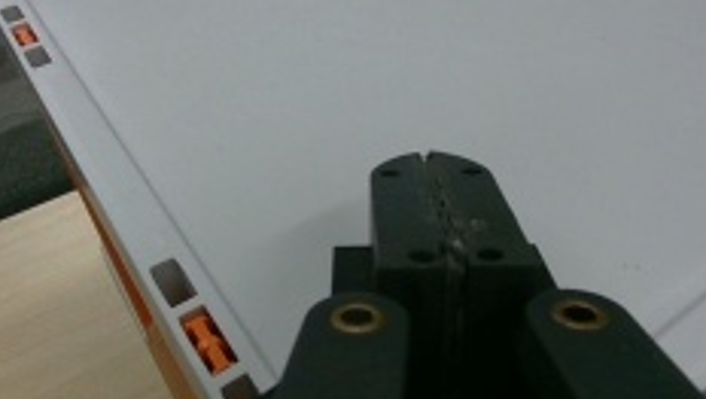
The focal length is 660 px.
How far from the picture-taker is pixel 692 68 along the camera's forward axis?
144mm

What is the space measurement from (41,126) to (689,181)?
5.200ft

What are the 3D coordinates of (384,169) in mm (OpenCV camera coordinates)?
(5, -5, 96)

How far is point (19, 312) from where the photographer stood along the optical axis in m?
0.319

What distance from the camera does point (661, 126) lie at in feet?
0.431

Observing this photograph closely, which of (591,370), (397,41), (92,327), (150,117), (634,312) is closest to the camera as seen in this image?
(591,370)

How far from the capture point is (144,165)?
0.131 metres

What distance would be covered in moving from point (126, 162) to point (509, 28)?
3.75 inches

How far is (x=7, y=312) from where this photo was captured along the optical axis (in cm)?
31.9

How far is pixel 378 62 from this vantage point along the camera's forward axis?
5.92 inches

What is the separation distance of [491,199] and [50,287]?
0.976 feet

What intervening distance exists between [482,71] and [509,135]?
29mm

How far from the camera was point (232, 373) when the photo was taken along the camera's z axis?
82 millimetres

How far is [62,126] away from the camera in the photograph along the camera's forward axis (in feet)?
0.454

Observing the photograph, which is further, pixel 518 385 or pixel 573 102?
pixel 573 102

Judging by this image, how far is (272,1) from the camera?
0.177m

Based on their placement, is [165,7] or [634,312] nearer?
[634,312]

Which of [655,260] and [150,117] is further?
[150,117]

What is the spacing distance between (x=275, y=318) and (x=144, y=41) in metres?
0.103

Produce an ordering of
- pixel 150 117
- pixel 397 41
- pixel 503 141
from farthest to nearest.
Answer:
pixel 397 41, pixel 150 117, pixel 503 141

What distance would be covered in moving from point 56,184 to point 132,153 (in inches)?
52.67

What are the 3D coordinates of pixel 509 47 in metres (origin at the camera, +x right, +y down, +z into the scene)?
(0.037, -0.036, 0.153)

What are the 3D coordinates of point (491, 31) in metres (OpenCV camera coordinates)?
(0.034, -0.041, 0.160)
